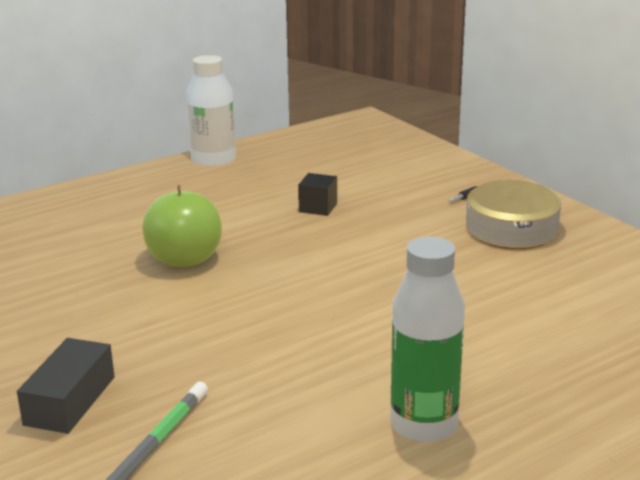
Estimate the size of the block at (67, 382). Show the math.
True size ≈ 7.6 cm
Endpoints: (31, 426), (100, 343)
Size in pixels = √((100 − 31)² + (426 − 343)²) = 108 px
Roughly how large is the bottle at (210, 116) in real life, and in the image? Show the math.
True size ≈ 11.6 cm
Endpoints: (207, 55), (213, 165)
Size in pixels = √((213 − 207)² + (165 − 55)²) = 110 px
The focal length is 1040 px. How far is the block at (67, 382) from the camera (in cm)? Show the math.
Distance = focal length × true size / size in pixels = 1040 × 7.6 / 108 = 73.2 cm
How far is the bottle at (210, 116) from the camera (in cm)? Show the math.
Distance = focal length × true size / size in pixels = 1040 × 11.6 / 110 = 109.7 cm
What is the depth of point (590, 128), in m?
1.20
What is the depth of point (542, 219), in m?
0.92
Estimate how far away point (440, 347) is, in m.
0.66
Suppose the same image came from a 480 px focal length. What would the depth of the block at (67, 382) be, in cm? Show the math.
Distance = focal length × true size / size in pixels = 480 × 7.6 / 108 = 33.8 cm
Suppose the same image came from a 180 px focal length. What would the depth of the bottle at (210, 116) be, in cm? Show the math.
Distance = focal length × true size / size in pixels = 180 × 11.6 / 110 = 19.0 cm
